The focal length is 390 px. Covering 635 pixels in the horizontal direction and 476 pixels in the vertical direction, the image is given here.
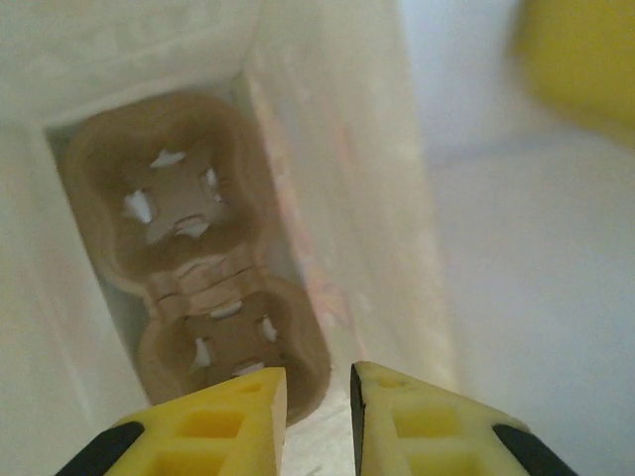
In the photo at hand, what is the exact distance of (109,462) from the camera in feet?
0.18

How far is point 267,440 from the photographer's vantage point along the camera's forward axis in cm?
6.8

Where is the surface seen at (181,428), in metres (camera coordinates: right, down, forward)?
(-0.023, 0.033, 0.067)

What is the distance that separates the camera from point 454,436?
2.42 inches

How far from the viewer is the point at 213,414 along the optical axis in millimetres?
71

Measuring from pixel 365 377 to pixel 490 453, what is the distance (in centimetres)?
2.9

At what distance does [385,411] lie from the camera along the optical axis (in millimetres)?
68

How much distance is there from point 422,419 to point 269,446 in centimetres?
2.8

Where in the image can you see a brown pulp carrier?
(189, 248)

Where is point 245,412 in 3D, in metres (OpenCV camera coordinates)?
(-0.012, 0.031, 0.069)

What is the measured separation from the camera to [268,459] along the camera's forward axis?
7.0cm

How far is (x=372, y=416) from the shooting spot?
66 mm

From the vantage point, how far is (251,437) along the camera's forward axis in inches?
2.36

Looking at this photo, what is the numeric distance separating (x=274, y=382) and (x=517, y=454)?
0.04 meters
